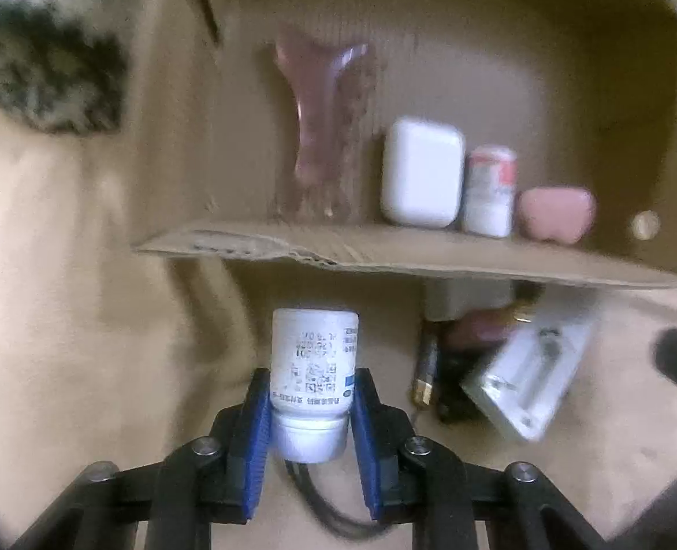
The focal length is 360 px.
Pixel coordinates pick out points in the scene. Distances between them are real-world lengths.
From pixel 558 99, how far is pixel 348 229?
0.185 m

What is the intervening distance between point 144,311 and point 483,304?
0.161 m

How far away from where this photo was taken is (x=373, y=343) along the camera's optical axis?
0.165m

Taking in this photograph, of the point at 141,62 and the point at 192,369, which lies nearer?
the point at 141,62

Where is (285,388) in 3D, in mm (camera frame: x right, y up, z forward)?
(-15, -33, 99)

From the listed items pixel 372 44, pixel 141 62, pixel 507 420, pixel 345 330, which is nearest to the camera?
pixel 141 62

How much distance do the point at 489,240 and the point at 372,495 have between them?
5.38 inches

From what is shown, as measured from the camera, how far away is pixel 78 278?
0.142 meters

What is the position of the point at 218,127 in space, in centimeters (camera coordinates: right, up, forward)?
(-5.7, 7.2, 15.6)

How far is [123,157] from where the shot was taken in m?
0.160

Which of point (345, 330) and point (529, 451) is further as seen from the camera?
point (529, 451)

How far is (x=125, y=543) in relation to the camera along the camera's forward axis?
5.2 cm

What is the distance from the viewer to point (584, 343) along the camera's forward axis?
167 millimetres

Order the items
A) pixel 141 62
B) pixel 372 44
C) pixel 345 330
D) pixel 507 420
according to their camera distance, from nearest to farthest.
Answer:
pixel 141 62 → pixel 345 330 → pixel 507 420 → pixel 372 44

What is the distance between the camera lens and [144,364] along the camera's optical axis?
0.464 ft

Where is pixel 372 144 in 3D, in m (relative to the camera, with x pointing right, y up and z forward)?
(0.018, 0.067, 0.175)

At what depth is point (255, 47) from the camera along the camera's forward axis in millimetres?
150

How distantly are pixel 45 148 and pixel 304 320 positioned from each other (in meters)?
0.196

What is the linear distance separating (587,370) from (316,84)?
0.786 feet

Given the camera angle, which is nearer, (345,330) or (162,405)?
(345,330)

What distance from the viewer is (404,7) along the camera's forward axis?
0.523ft

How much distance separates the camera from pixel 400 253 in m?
0.106

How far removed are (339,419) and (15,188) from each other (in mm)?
221
